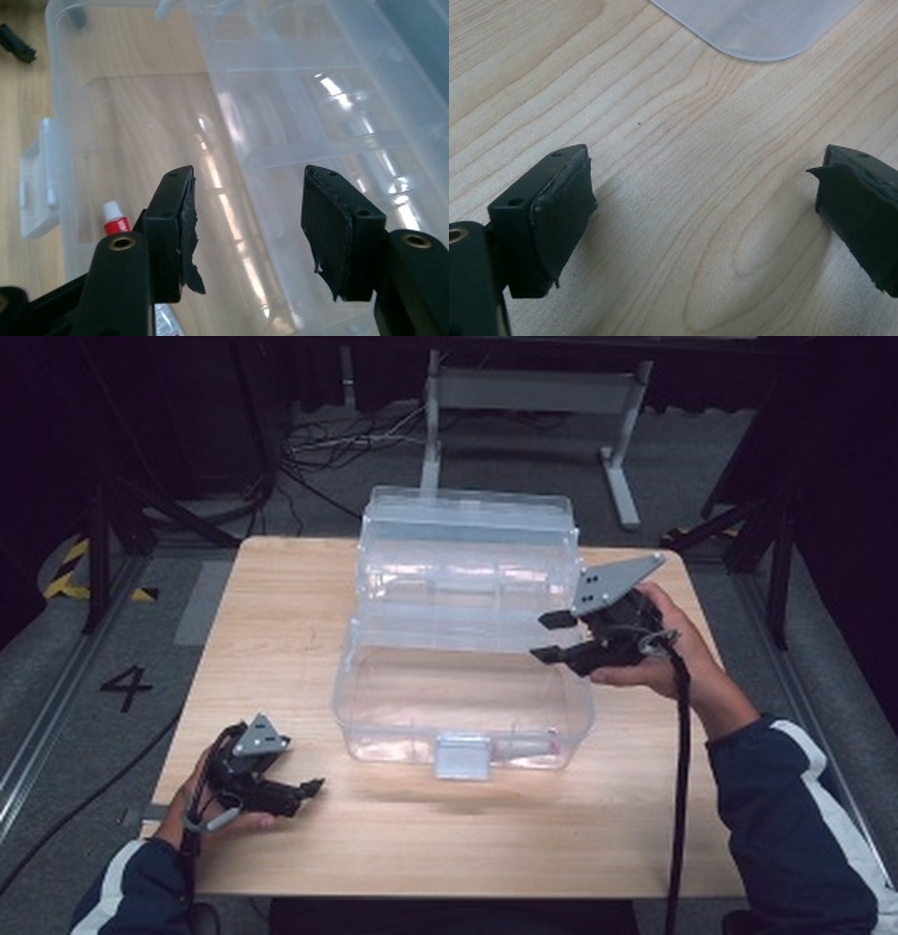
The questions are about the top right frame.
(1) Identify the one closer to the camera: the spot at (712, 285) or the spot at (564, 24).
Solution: spot at (712, 285)
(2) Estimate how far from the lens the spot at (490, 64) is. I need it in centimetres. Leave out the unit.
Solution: 12.9
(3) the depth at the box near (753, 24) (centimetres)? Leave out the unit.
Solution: 13.5
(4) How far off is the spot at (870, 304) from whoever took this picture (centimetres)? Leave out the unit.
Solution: 8.9
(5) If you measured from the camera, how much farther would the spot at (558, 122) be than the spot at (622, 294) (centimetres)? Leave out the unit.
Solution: 2.5
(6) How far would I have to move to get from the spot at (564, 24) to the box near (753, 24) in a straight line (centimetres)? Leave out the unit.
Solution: 8.5
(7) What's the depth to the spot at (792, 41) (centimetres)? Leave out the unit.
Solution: 13.1
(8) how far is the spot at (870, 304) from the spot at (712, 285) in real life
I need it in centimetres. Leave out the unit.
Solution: 4.8
